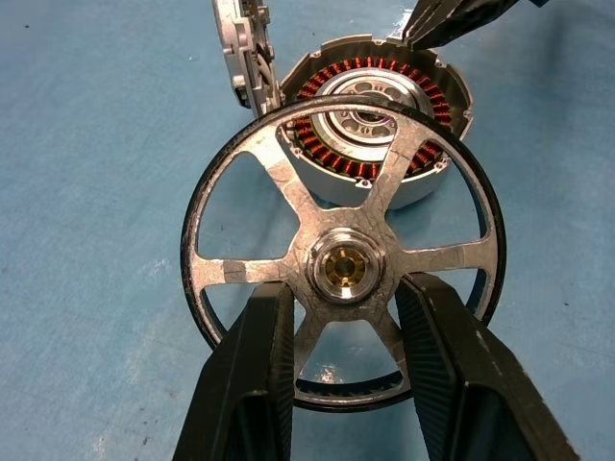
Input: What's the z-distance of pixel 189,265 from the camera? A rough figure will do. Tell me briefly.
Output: The depth is 4 inches.
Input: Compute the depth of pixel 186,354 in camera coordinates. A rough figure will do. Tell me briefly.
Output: 6 inches, roughly.
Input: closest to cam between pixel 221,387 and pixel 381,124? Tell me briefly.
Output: Pixel 221,387 is closer to the camera.
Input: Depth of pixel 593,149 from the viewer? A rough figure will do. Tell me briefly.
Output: Estimated at 8 inches.
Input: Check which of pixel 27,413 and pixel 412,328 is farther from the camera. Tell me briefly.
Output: Pixel 27,413 lies farther out.
